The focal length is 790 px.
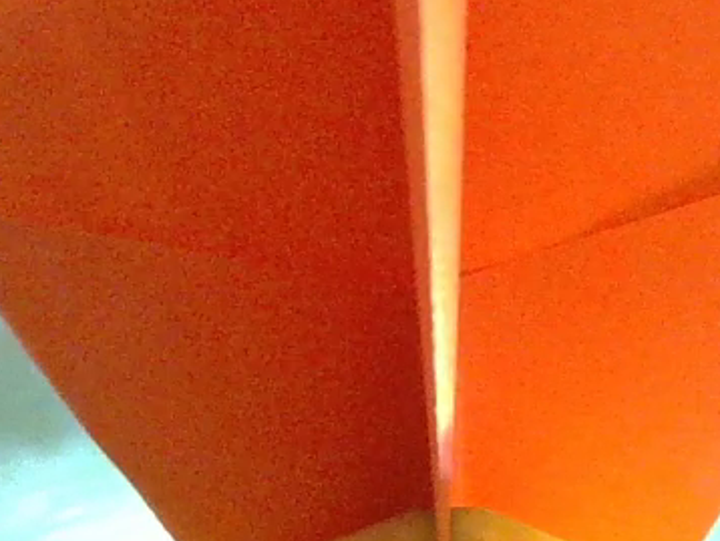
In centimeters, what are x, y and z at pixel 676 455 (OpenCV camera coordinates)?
(3.4, 2.0, 8.2)

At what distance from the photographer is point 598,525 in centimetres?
8.8

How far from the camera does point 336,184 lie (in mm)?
71

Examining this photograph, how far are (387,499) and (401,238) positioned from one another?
30 mm

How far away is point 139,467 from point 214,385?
1.5 centimetres

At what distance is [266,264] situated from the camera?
0.234 feet

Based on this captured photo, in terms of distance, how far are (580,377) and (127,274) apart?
0.04 meters

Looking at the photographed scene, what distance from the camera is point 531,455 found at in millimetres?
82

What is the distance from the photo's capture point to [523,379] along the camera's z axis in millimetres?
77

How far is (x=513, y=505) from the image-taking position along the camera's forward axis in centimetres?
8.6

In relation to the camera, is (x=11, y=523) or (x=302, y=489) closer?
(x=302, y=489)

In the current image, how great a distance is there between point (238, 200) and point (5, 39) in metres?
0.03

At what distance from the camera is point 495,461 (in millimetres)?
82

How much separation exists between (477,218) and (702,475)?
1.60 inches

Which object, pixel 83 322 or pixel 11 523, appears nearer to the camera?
pixel 83 322

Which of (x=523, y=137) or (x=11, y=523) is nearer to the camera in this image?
(x=523, y=137)

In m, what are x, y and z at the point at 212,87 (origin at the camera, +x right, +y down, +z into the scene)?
(-0.013, -0.016, 0.072)

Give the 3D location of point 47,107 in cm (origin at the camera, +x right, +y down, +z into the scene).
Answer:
(-2.8, -1.5, 7.3)

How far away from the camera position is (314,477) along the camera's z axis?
0.273ft

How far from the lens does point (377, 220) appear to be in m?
0.07

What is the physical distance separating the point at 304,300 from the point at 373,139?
0.02m
